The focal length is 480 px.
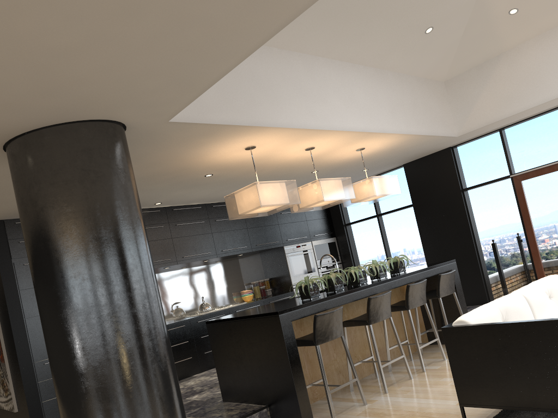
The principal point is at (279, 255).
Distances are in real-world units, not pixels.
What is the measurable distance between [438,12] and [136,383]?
491 cm

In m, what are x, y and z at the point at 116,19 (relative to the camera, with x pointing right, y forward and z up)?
(-0.78, 2.30, 1.13)

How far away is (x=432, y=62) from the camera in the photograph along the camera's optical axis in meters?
6.25

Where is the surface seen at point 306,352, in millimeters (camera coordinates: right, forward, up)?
(288, 5033, -1026)

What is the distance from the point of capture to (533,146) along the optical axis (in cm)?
673

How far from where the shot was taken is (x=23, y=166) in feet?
11.1

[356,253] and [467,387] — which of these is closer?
[467,387]

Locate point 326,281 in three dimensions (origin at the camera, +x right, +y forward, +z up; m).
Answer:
(0.50, 5.11, -0.28)

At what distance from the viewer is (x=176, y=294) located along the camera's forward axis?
777cm

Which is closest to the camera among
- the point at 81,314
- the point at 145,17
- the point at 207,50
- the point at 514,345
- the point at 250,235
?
the point at 145,17

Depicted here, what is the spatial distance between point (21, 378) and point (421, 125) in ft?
19.0

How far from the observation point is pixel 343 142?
569 centimetres

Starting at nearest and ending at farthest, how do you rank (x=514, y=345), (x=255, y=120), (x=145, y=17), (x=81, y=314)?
(x=145, y=17), (x=514, y=345), (x=81, y=314), (x=255, y=120)

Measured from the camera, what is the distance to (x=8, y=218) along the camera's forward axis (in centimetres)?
573

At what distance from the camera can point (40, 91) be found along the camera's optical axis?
2827mm

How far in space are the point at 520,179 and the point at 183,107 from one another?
5264 millimetres

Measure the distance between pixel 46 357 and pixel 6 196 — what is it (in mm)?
2041

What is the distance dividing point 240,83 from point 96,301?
2318 mm

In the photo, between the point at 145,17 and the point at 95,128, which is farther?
the point at 95,128

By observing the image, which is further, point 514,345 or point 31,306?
point 31,306

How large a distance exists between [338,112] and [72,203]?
9.92ft

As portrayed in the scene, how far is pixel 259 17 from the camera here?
2560 mm

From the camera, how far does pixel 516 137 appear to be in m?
6.87
